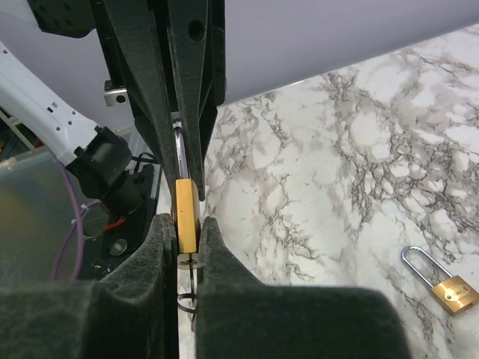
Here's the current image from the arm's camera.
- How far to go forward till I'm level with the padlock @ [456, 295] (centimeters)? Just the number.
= 2.7
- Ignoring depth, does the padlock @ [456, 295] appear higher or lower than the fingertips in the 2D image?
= lower
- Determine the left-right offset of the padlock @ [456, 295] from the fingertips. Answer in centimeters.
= 23.5 to the right
